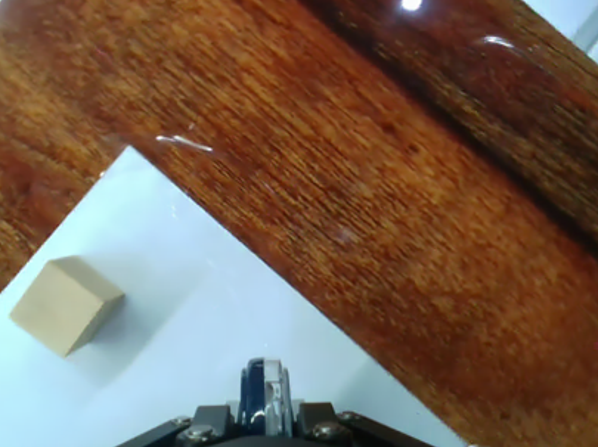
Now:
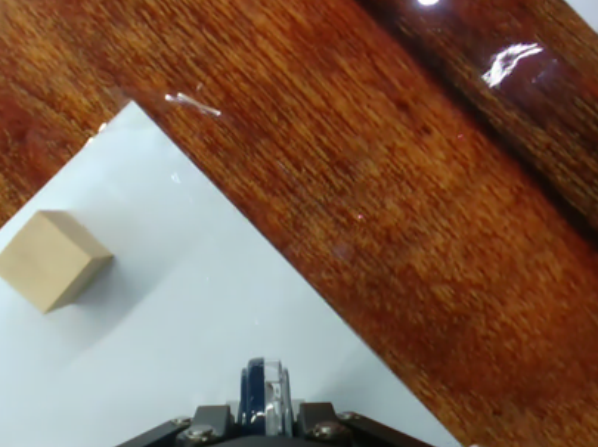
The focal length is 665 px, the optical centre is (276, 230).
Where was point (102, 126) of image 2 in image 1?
[102, 172]
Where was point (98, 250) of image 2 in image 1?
[109, 291]
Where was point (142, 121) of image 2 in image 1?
[140, 164]
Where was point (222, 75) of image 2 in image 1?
[212, 114]
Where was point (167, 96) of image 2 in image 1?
[160, 138]
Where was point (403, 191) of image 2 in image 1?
[397, 209]
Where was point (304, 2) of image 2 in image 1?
[284, 37]
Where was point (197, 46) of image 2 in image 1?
[185, 88]
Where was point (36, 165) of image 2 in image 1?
[42, 215]
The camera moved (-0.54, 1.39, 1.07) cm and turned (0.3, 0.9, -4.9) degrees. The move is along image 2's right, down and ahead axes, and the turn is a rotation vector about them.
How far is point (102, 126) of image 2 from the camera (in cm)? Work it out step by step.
Match in image 1: (102, 172)
Lens distortion: small
Corrected for the turn = (102, 172) rotated by (-0.3, -0.9, 4.9) degrees = (96, 160)
Disparity in y = 160 - 126 = 34 px
Pixels from centre = 160 - 230 = -70 px
Depth = (focal length · move down - pixels from centre · move ahead) / disparity = (665 · 1.39 - (-70) · 1.07) / 34 = (924.35 - (-74.9)) / 34 = 999.25 / 34 = 29.4 cm
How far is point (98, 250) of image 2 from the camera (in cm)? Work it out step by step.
Match in image 1: (109, 291)
Lens distortion: small
Corrected for the turn = (109, 291) rotated by (-0.3, -0.9, 4.9) degrees = (93, 280)
Disparity in y = 280 - 250 = 30 px
Pixels from centre = 280 - 230 = 50 px
Depth = (focal length · move down - pixels from centre · move ahead) / disparity = (665 · 1.39 - 50 · 1.07) / 30 = (924.35 - 53.5) / 30 = 870.85 / 30 = 29.0 cm
